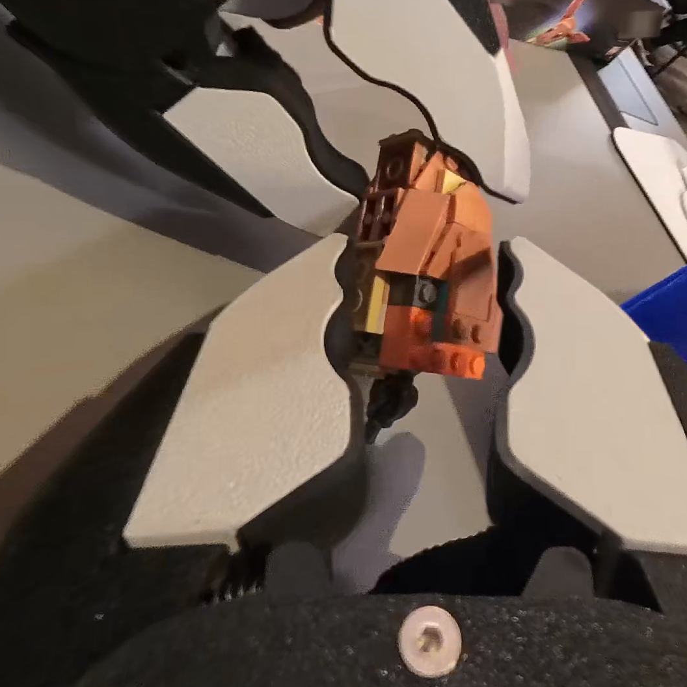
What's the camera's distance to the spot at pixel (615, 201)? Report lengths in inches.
roughly 14 inches
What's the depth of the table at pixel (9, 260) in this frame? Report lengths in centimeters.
roughly 16 centimeters
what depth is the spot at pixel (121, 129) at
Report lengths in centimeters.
roughly 14 centimeters
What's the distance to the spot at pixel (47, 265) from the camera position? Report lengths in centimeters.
roughly 16 centimeters
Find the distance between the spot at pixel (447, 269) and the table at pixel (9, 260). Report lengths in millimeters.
roughly 118 millimeters
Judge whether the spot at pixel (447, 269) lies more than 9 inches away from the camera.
no
